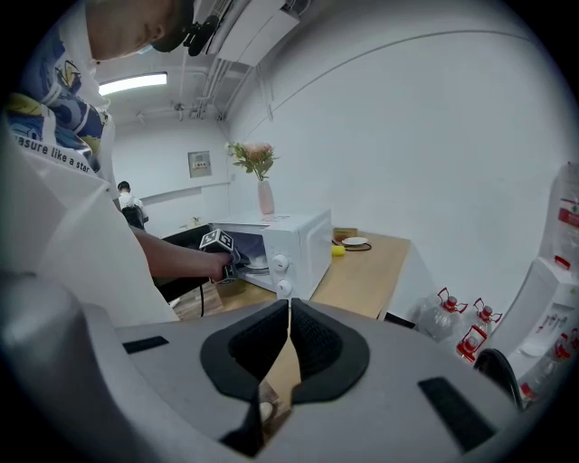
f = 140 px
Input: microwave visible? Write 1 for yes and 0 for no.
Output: 1
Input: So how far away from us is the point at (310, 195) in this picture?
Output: 4.3 feet
